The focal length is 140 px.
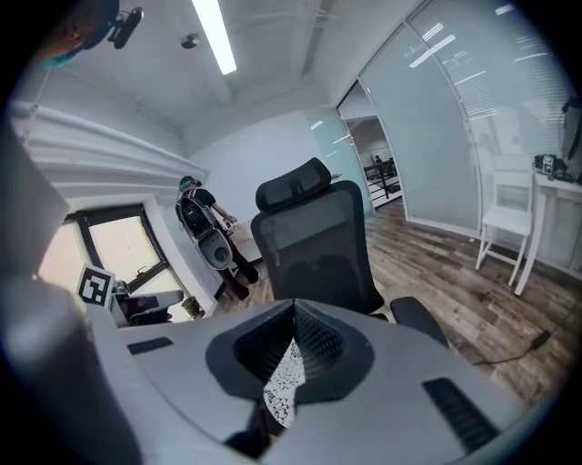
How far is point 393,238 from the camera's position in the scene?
1.579 m

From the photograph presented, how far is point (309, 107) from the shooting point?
2.087 meters

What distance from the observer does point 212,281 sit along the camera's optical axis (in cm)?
195.0

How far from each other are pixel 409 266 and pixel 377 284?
1.228 ft

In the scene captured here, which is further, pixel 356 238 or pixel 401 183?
pixel 401 183

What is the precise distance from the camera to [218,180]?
2.189 meters

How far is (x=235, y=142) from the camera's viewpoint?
2085 mm

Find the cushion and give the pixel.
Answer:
(284, 380)

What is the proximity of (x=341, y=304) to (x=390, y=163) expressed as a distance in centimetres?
365.5

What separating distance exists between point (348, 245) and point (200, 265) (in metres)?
2.142

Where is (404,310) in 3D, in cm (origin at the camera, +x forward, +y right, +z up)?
(26.3, 27.9, -19.5)

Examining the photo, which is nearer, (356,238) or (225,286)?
(356,238)

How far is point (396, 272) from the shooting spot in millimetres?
1081

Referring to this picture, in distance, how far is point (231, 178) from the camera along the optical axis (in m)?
2.206

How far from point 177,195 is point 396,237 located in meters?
3.293

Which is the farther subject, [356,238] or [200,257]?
[200,257]

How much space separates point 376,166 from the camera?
2744 mm

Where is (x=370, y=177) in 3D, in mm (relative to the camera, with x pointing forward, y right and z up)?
(2920, 1854, 1329)
